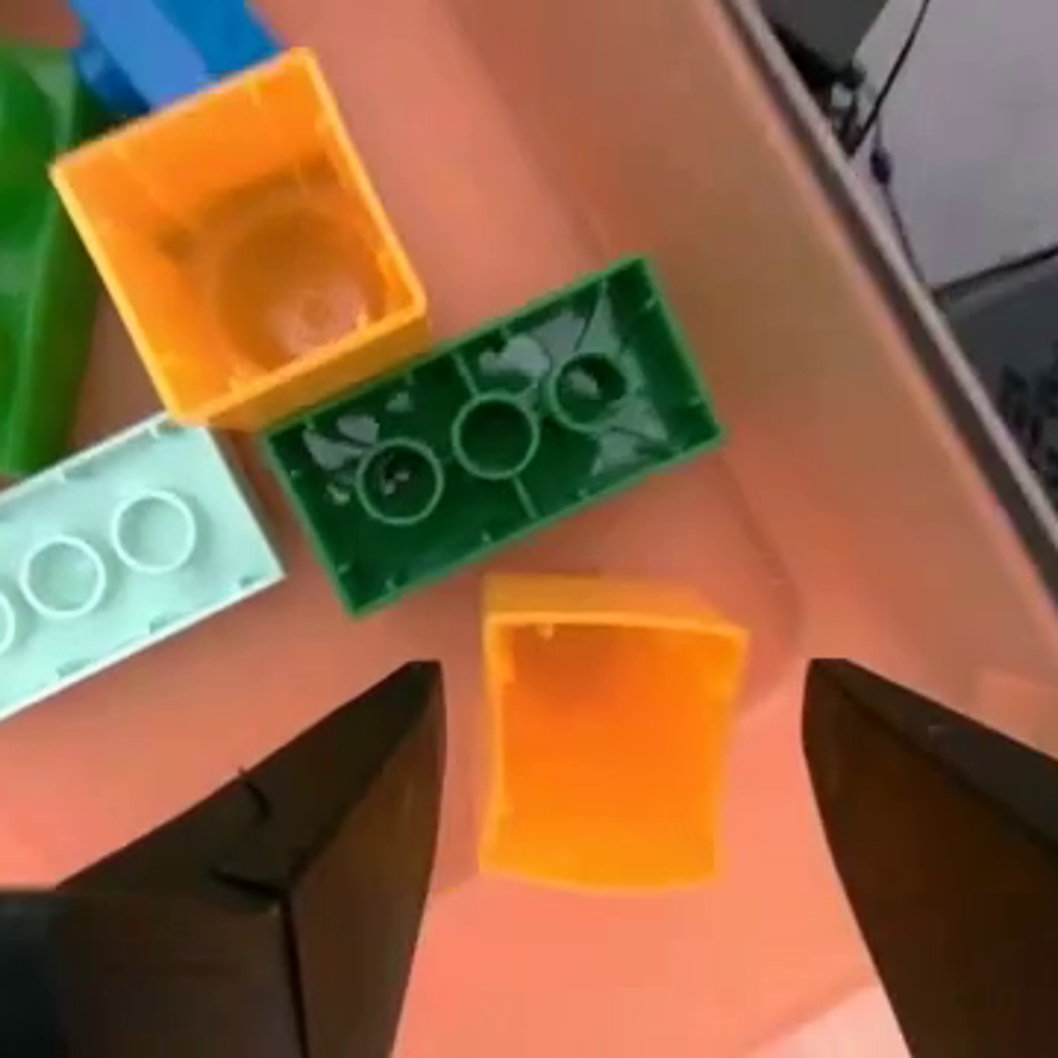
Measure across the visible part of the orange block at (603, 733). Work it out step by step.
Physical size ≈ 2.8 cm
Edge pixels: (490, 732), (728, 735)
Apparent size = √((728 − 490)² + (735 − 732)²) = 238 px
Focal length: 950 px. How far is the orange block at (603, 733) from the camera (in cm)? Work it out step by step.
Distance from the camera = focal length × physical size / apparent size = 950 × 2.8 / 238 = 11.2 cm
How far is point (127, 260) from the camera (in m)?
0.109
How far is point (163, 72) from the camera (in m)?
0.124
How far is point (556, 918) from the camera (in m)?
0.172
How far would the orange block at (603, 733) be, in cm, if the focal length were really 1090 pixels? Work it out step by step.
Distance from the camera = focal length × physical size / apparent size = 1090 × 2.8 / 238 = 12.8 cm
